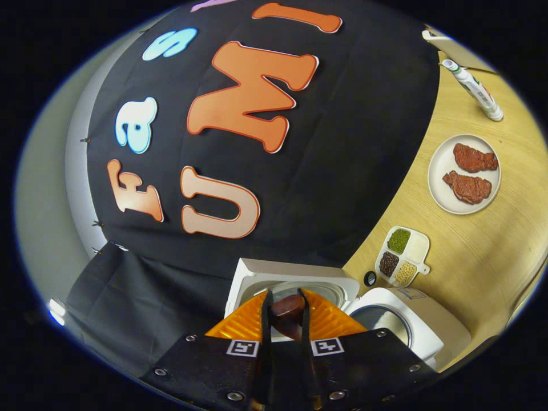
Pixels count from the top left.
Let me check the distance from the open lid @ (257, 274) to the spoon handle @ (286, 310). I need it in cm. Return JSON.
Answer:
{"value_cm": 10.6}
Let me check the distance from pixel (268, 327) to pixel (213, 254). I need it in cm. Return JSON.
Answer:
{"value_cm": 77.1}
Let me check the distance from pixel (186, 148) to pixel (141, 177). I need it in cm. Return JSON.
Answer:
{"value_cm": 25.9}
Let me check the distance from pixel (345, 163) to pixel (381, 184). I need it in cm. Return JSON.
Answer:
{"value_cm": 17.0}
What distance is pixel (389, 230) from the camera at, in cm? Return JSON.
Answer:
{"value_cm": 47.9}
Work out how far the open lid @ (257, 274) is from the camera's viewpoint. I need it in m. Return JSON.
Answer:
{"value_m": 0.204}
